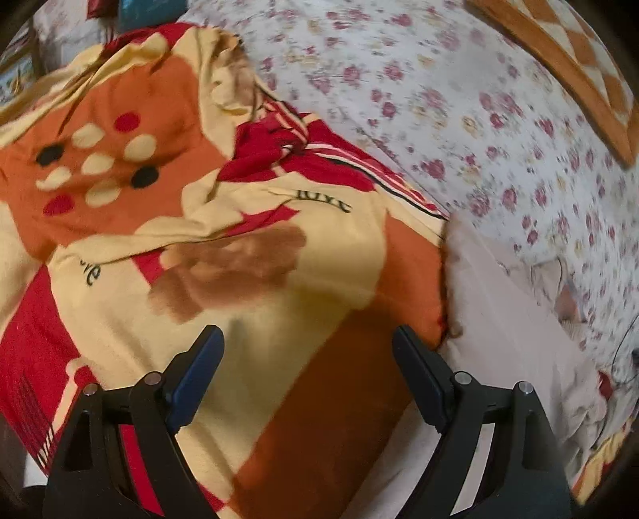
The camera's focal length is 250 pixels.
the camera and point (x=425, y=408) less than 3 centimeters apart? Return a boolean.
false
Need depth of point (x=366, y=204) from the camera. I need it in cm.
about 22.6 centimeters
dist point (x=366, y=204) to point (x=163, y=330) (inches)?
about 7.8 inches
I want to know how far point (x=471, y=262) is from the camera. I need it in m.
about 0.197 meters
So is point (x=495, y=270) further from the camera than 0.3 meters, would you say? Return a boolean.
false
